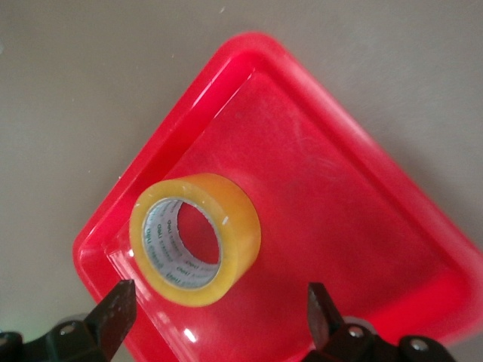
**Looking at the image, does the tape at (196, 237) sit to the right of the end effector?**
No.

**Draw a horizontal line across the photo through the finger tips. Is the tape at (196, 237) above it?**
Yes.

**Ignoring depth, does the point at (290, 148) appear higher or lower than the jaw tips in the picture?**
Higher.

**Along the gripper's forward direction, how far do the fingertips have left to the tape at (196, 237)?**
137 mm.

